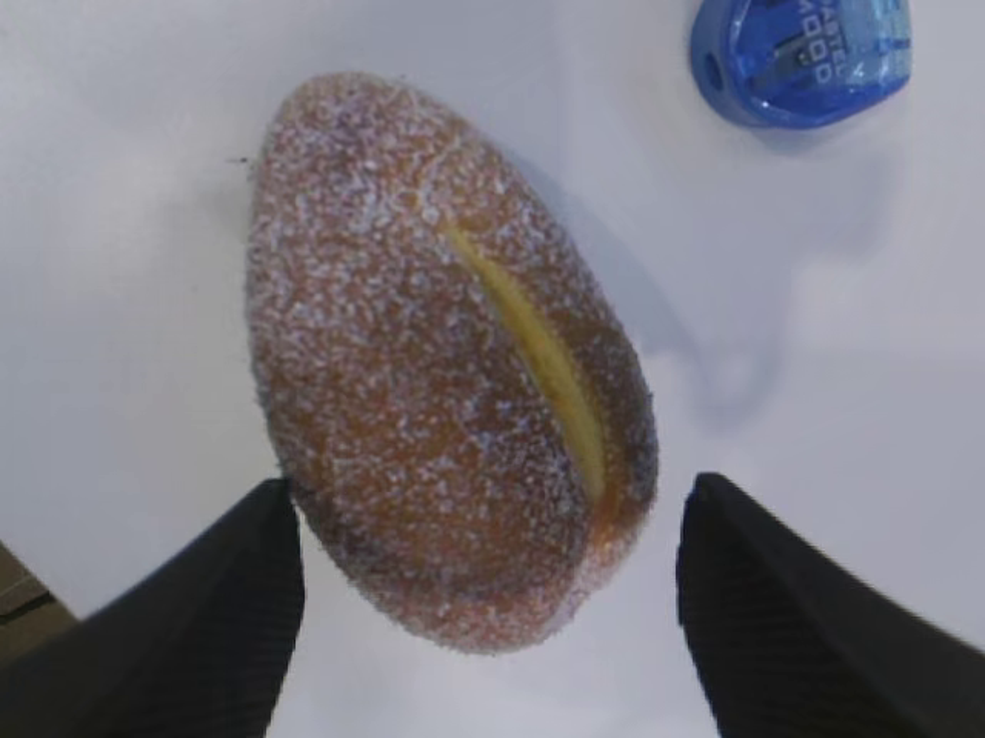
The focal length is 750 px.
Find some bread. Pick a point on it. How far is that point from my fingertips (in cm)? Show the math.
Where the fingertips would meet: pixel (487, 497), depth ≈ 12.1 cm
Bread: pixel (447, 360), depth ≈ 11.0 cm
Ahead = object depth − fingertip depth = 11.0 − 12.1 = -1.1 cm
Right of the fingertips ≈ -0.6 cm
Down from the fingertips ≈ -2.2 cm
Total distance = √(ahead² + right² + down²) = √((-1.1)² + (-0.6)² + (-2.2)²) = 2.5 cm
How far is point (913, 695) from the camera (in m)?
0.064
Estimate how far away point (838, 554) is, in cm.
19.9
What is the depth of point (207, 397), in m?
0.165
